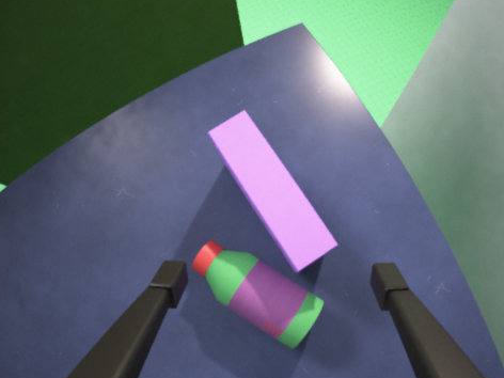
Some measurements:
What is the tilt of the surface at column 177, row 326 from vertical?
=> about 90°
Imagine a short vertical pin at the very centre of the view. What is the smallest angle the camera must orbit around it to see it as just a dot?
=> about 15°
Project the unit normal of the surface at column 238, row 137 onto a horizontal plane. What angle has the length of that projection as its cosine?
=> about 90°
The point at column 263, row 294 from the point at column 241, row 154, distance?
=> about 105 millimetres
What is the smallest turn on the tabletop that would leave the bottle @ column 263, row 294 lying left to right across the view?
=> about 34°
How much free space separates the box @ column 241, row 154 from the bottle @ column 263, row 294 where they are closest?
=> about 8 millimetres
